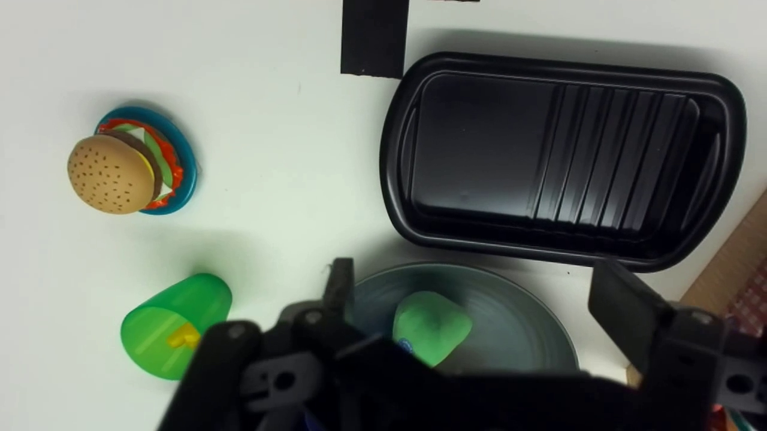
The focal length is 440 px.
From the image, the width of the black tray is estimated at 15.3 centimetres.
From one end to the other, the black tray is roughly 25.7 centimetres.
The Euclidean distance from the green cup at (174, 328) to the round grey plate at (516, 326) measures 32.3 centimetres.
The black tray is at a depth of 35.4 centimetres.
